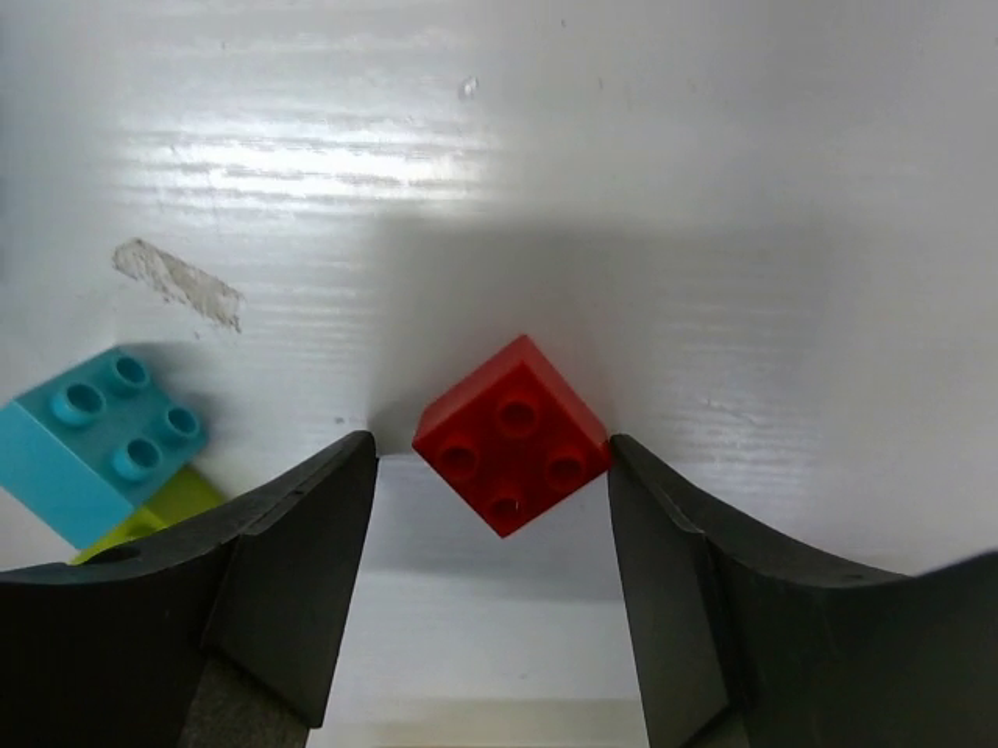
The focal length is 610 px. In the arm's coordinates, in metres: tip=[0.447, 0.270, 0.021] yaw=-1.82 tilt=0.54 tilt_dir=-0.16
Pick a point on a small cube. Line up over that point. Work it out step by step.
Small cube: at (95, 440)
Going straight down, the gripper lands at: (488, 448)
Error right in the picture ≈ -0.079 m
Error up in the picture ≈ 0.012 m
Picture right, in the arm's axes = (cos(yaw), sin(yaw)) = (cos(-1.82), sin(-1.82)) = (-0.247, -0.969)
Picture up, in the arm's axes = (-sin(yaw), cos(yaw)) = (0.969, -0.247)
Move = error right × picture right + error up × picture up = -0.079 × (-0.247, -0.969) + 0.012 × (0.969, -0.247) = (0.031, 0.074) m
New position = tip + move = (0.447, 0.270) + (0.031, 0.074) = (0.478, 0.344) m
Length of the move = √(0.031² + 0.074²) = 0.080 m
Lined up already (within 0.02 m)? 0.080 ≥ 0.02, so no
